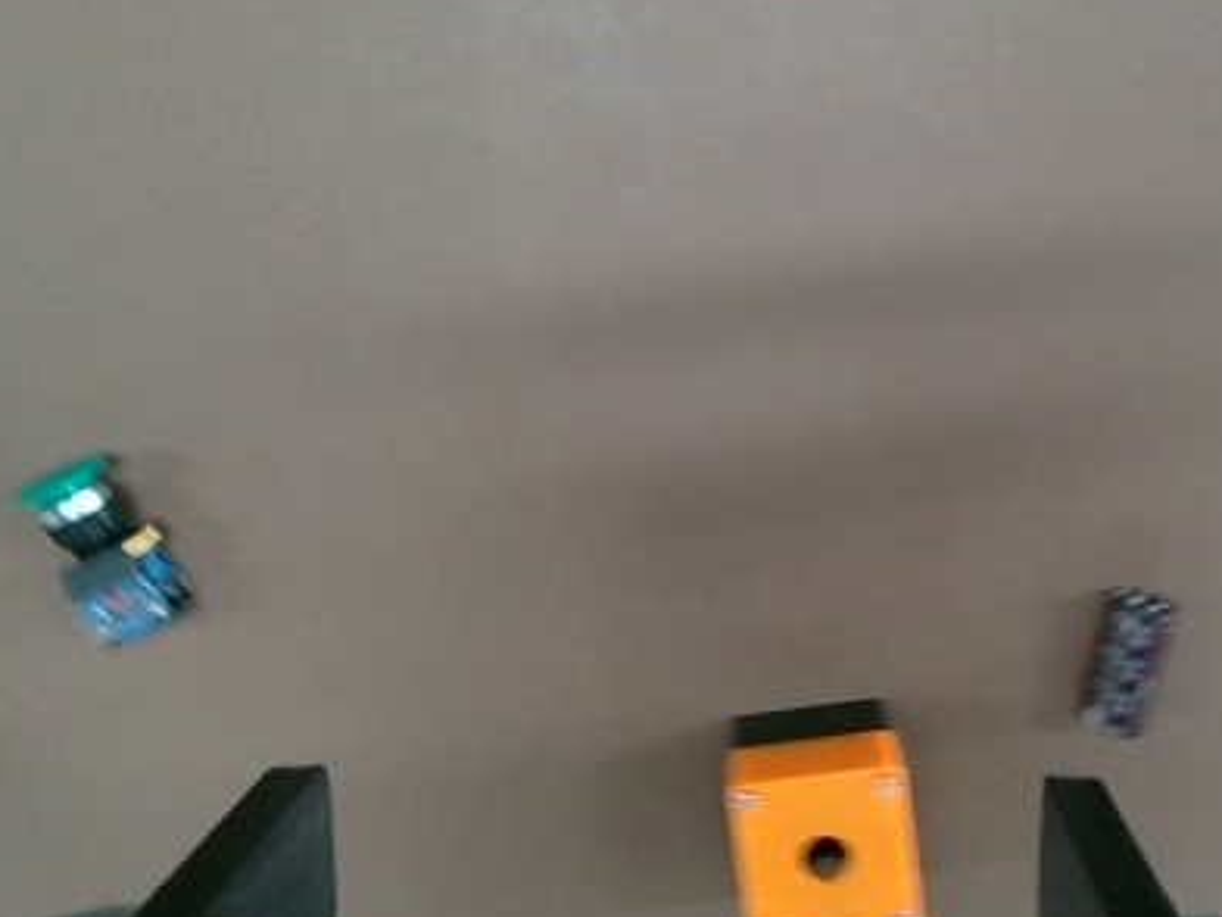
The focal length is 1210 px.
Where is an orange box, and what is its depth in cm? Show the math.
Position in the image: (821, 806)
Opposite edges: (729, 835), (912, 812)
Size in pixels = sqrt((912 - 729)**2 + (835 - 812)**2) = 184 px
Physical size ~ 7.7 cm
Distance = focal length * physical size / size in pixels = 1210 * 7.7 / 184 = 50.6 cm
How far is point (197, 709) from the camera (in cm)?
55.5
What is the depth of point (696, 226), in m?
0.518
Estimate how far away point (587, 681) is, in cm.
55.9
